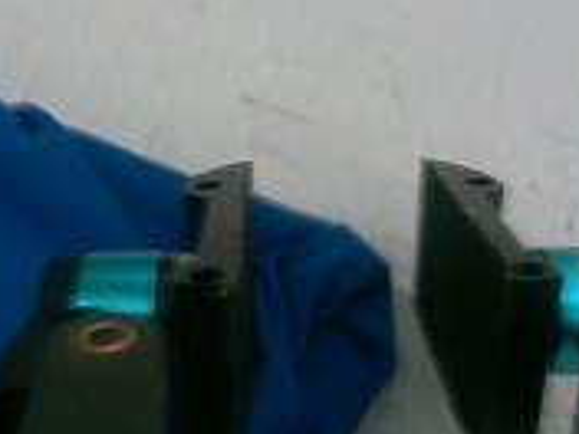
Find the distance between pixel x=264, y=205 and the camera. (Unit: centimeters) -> That's 11.1 centimeters.
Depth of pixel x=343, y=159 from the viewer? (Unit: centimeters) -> It's 12.8 centimeters away.
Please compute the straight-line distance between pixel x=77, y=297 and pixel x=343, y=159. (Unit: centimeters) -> roughly 6.2 centimeters
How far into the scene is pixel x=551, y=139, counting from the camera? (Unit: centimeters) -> 12.8 centimeters from the camera.
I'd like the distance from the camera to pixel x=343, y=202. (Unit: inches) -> It's 4.8 inches away.
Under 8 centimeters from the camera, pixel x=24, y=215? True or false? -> false
